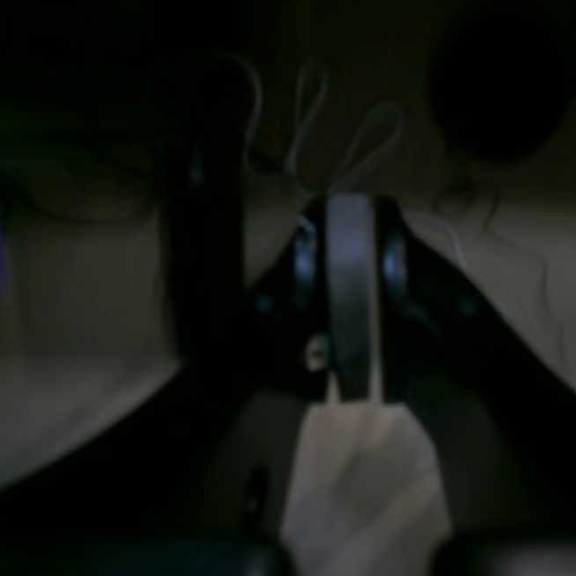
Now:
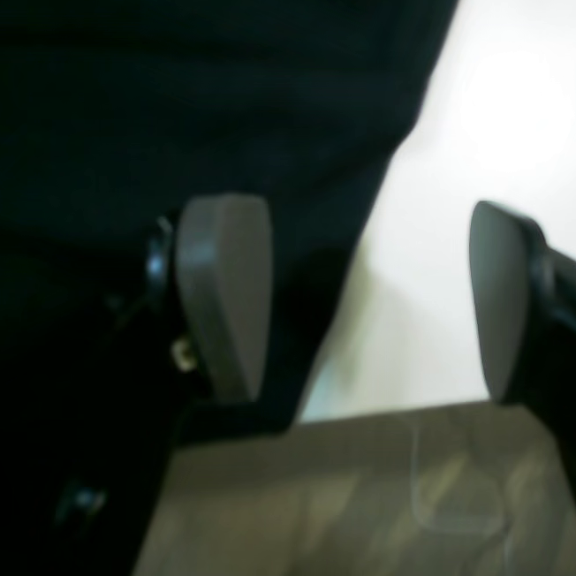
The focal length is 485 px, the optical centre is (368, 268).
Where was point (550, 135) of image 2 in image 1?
out of view
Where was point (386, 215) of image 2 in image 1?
out of view
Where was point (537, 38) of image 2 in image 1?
out of view
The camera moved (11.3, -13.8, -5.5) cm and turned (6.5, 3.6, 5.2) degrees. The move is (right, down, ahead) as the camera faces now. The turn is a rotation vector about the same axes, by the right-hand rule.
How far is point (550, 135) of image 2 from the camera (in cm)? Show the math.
Same point in image 1: out of view, so can't triangulate
Depth by eye ≈ 14.8 cm
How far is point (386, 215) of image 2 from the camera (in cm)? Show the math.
Same point in image 1: out of view, so can't triangulate
Depth by eye ≈ 14.4 cm
